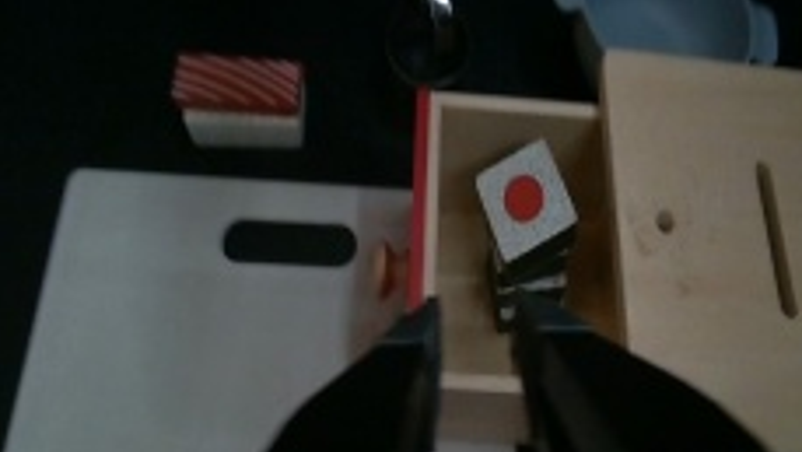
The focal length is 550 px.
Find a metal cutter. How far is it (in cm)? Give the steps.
Pixel: (432, 33)
Endpoints: (385, 55), (459, 23)
Apparent size = sqrt((459 - 385)^2 + (55 - 23)^2) = 81 px
Real size ≈ 5.3 cm
Distance = focal length * real size / apparent size = 550 * 5.3 / 81 = 36.0 cm
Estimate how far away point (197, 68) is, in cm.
30.7
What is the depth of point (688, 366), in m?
0.213
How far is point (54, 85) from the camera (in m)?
0.314
